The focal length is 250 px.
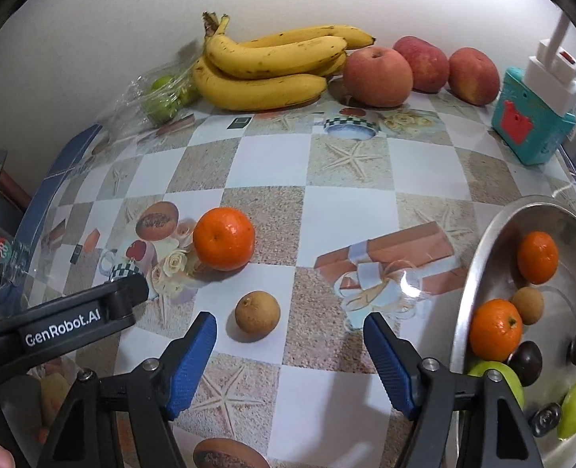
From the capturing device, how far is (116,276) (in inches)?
7.08

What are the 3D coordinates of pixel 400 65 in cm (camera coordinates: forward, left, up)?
(17.3, -10.5, 16.3)

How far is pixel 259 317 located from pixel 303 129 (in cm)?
17.1

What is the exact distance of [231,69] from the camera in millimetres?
219

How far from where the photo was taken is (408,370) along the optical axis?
0.220ft

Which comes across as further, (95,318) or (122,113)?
(122,113)

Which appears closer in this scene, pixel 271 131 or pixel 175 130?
pixel 271 131

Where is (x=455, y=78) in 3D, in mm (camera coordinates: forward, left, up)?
(202, -205, 197)

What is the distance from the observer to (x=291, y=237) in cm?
16.3

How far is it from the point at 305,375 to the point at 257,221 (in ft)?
0.355

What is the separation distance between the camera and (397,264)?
0.141m

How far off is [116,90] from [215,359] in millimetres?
551

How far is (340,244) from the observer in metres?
0.154

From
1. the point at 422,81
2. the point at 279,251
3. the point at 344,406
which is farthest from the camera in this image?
the point at 422,81

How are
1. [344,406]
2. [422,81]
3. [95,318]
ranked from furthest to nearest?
[422,81], [344,406], [95,318]

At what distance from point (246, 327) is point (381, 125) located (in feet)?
0.669

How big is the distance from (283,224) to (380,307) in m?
0.084

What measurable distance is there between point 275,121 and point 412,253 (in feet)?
0.585

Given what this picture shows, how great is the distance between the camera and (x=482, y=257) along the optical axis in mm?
101

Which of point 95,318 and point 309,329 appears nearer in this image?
point 95,318

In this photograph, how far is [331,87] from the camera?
0.834 ft

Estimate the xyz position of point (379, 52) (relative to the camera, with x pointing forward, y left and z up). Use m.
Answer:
(0.181, -0.090, 0.183)

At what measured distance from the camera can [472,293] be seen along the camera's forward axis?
0.310 ft
